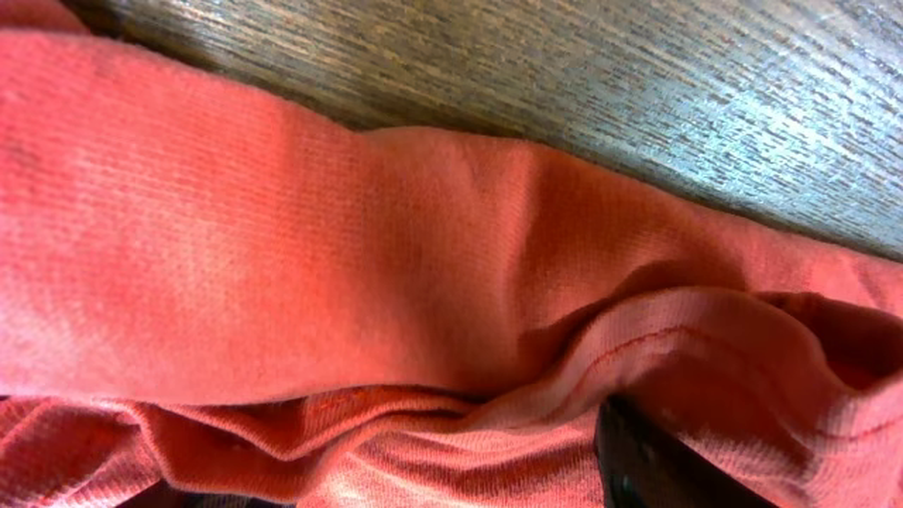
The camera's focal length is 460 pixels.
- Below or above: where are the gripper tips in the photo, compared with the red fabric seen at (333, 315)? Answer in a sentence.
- In the photo, the gripper tips are below the red fabric seen at (333, 315).
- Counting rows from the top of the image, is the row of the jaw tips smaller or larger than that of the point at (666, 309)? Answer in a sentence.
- The row number is larger for the jaw tips.
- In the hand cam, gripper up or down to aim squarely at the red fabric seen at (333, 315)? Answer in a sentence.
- To line up on the red fabric, the camera view shows the gripper should go up.
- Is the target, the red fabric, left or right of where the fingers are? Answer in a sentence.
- For alignment with the red fabric, the direction of travel is left.
